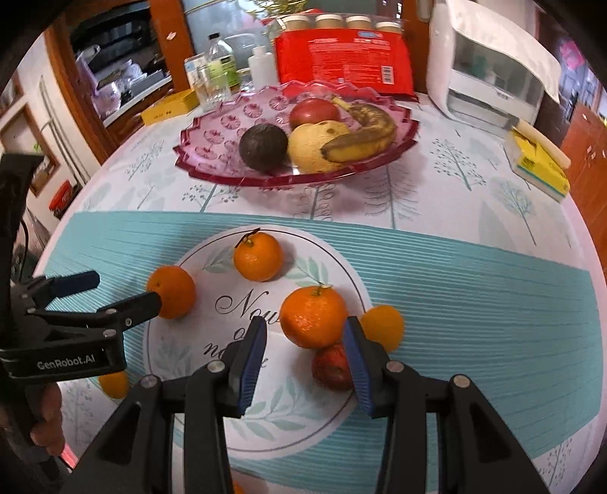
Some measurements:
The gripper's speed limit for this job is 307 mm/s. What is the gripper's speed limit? 307 mm/s
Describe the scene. A gripper reaches over a table covered with a leaf-patterned cloth and a teal mat. Several orange fruits and a dark red one lie on and around a round printed mat. Behind them are a pink bowl of mixed fruit, a red package and a white appliance.
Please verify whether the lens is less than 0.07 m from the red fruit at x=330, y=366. nope
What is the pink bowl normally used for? Holding or serving fruit
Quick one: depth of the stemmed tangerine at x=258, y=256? approx. 0.172 m
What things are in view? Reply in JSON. ["orange fruits", "dark red fruit", "round printed mat", "teal mat", "patterned tablecloth", "pink bowl", "bananas", "dark round fruit", "yellow fruit", "red package", "white appliance", "yellow packs", "bottles", "black gripper"]
